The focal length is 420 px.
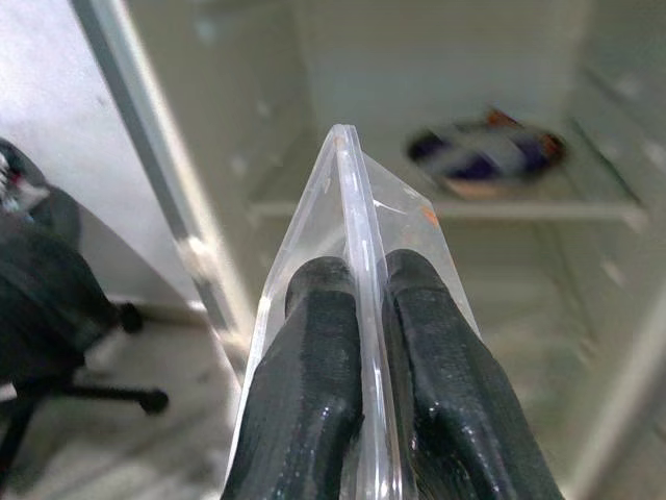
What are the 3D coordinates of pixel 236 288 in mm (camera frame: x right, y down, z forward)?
(-98, 44, 436)

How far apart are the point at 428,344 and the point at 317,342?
0.65 inches

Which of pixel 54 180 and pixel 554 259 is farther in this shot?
pixel 54 180

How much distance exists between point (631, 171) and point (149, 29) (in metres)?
0.446

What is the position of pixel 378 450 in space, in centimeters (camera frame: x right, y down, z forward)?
(0.7, 3.1, 6.4)

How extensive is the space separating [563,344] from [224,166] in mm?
452

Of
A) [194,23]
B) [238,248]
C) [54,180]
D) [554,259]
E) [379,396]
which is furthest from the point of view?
[54,180]

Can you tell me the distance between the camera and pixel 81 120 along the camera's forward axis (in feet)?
2.911

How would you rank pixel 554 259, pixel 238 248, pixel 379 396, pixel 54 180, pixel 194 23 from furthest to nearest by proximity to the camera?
pixel 54 180
pixel 554 259
pixel 238 248
pixel 194 23
pixel 379 396

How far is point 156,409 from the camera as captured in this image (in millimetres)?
985

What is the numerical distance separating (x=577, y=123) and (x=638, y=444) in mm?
369

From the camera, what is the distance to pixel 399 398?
0.065m

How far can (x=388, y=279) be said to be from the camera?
83 millimetres

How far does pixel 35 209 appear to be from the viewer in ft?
2.829

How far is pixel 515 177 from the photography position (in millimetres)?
400

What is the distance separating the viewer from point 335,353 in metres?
0.062

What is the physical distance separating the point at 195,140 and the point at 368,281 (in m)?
0.308

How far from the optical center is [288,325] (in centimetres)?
7.0

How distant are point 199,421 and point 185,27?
87.1cm

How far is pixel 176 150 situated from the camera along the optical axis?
0.339 m

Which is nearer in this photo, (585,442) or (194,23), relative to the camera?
(194,23)

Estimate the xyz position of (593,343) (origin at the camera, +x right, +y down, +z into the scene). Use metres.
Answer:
(0.312, 0.116, 0.498)

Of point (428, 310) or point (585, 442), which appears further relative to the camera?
point (585, 442)
